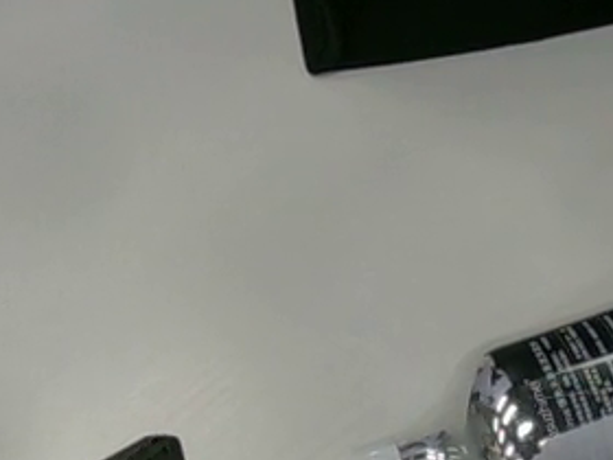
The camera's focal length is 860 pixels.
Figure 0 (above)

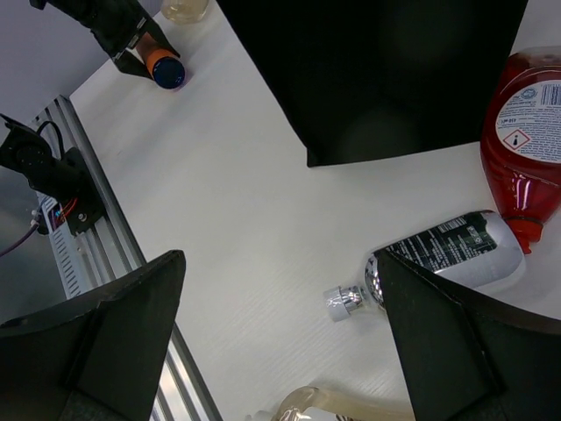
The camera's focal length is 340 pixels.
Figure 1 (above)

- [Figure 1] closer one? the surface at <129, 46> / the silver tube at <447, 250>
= silver tube at <447, 250>
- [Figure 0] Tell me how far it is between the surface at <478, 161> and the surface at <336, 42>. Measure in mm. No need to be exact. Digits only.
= 83
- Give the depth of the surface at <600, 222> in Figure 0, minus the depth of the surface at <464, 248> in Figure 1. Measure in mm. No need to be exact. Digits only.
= 91
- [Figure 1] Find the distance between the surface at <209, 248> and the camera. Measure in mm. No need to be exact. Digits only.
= 459
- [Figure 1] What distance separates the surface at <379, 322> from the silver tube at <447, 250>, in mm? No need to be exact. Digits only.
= 107
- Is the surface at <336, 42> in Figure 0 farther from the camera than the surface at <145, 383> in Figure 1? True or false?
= True.
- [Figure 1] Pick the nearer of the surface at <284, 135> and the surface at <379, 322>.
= surface at <379, 322>
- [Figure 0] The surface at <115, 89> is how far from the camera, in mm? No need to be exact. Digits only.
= 445
